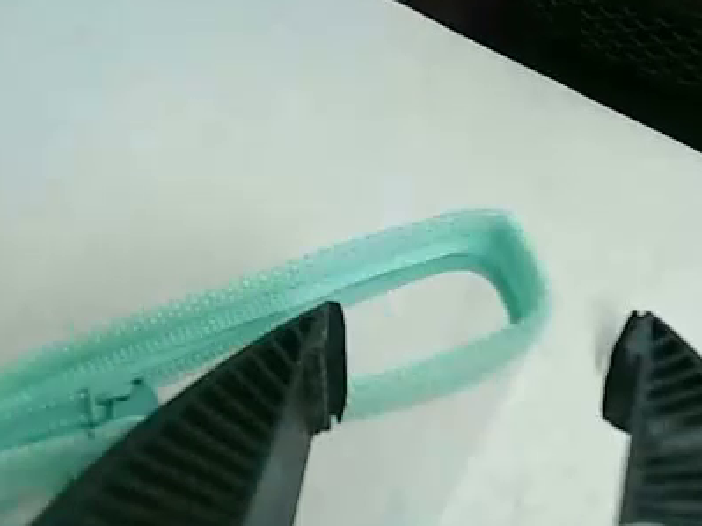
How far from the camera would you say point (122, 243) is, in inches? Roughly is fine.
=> The camera sees point (122, 243) at a depth of 16 in.
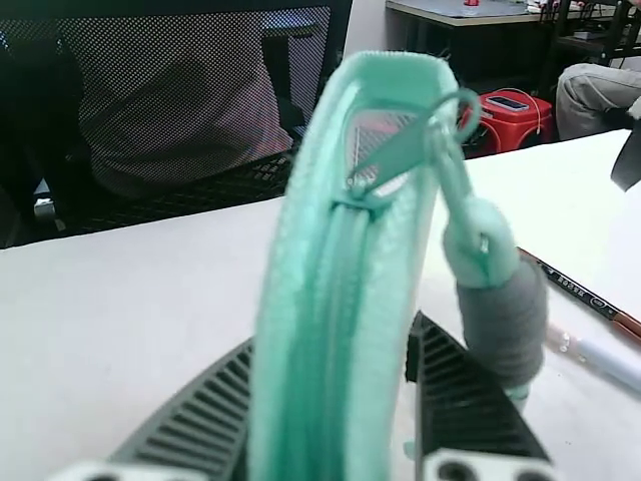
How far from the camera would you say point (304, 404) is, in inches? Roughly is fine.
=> The camera sees point (304, 404) at a depth of 4 in.
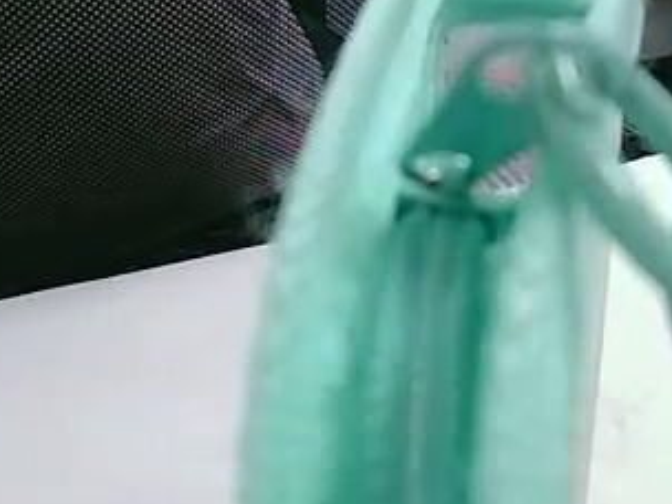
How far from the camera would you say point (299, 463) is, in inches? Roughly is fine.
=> The camera sees point (299, 463) at a depth of 3 in.
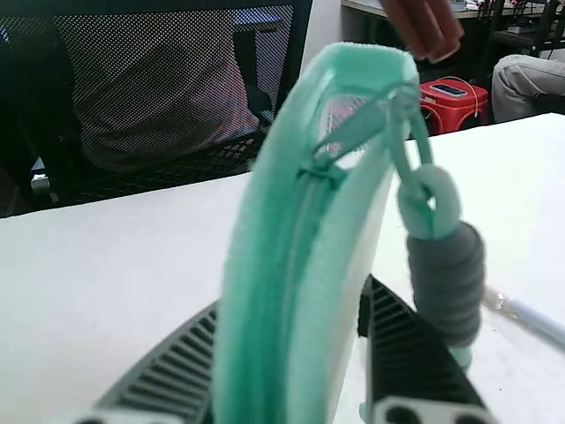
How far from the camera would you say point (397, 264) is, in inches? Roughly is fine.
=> The camera sees point (397, 264) at a depth of 15 in.
